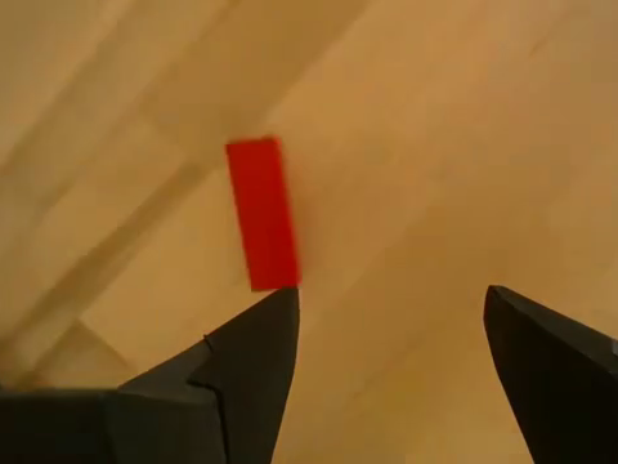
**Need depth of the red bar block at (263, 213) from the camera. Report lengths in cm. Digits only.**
22.1

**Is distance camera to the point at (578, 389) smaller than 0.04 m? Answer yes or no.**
No

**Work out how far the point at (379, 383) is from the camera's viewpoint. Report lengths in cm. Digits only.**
24.2

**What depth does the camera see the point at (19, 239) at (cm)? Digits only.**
23.5

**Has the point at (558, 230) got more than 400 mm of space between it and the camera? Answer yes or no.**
No

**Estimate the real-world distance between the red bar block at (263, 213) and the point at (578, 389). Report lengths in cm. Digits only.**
17.7

